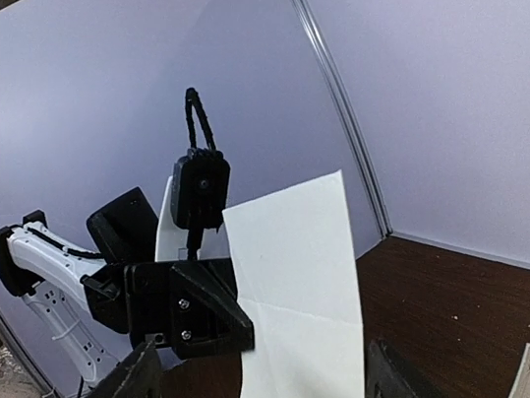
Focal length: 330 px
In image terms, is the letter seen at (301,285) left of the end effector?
No.
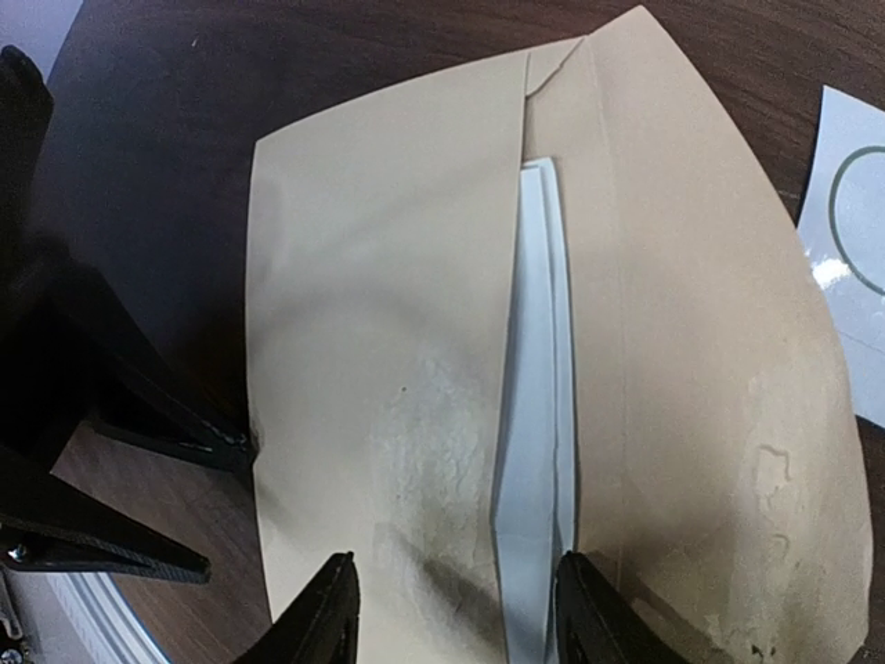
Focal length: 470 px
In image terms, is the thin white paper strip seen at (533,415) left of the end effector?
No.
